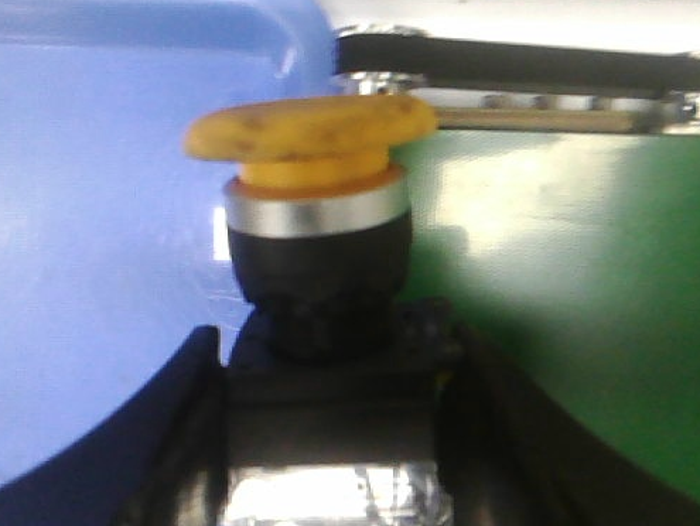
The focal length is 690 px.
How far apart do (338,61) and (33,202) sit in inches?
5.62

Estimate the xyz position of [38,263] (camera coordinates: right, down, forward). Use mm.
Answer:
(-120, 0, 268)

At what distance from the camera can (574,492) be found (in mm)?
78

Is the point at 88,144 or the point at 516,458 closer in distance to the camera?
the point at 516,458

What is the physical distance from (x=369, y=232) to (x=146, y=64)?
18.2 cm

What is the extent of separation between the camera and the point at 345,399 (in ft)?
0.351

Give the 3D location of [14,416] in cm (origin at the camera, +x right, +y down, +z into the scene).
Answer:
(-13.1, 6.0, 27.6)

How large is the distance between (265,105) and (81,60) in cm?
18.0

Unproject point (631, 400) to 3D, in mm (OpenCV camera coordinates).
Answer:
(76, 37, 191)

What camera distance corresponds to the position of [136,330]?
0.883 feet

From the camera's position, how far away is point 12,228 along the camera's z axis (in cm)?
26.7

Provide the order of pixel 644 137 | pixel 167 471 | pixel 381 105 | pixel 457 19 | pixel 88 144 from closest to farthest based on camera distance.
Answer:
pixel 167 471 → pixel 381 105 → pixel 644 137 → pixel 457 19 → pixel 88 144

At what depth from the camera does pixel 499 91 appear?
7.48 inches

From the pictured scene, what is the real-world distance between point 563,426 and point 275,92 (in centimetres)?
18.3

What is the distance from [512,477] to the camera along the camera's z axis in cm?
9.1

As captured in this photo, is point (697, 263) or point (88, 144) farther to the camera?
point (88, 144)

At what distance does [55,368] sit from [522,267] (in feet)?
0.609

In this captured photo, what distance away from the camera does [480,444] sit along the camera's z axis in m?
0.103

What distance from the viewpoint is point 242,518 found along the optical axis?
111 mm

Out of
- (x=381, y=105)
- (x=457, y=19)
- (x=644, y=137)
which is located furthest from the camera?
(x=457, y=19)

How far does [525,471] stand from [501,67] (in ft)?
0.435

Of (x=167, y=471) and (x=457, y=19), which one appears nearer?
(x=167, y=471)

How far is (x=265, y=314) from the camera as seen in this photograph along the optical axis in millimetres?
114
